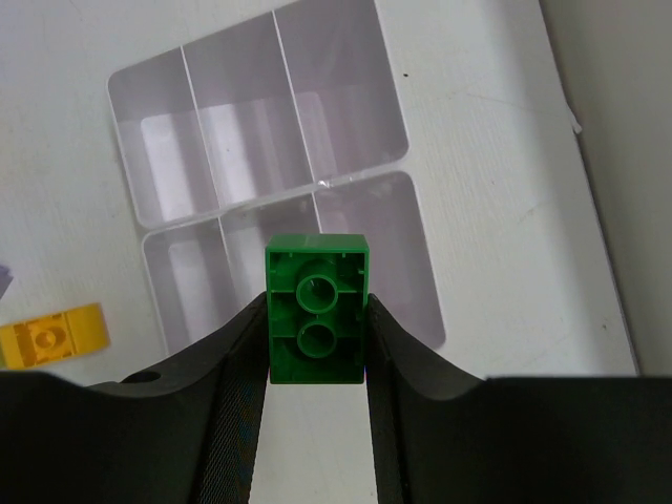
Input: Ignore everything else; how wide is the green lego @ (316, 272) in centimeters? Number only.
Output: 3.1
Input: What's the depth to the green lego @ (316, 272) in centimeters? Number only.
Output: 12.7
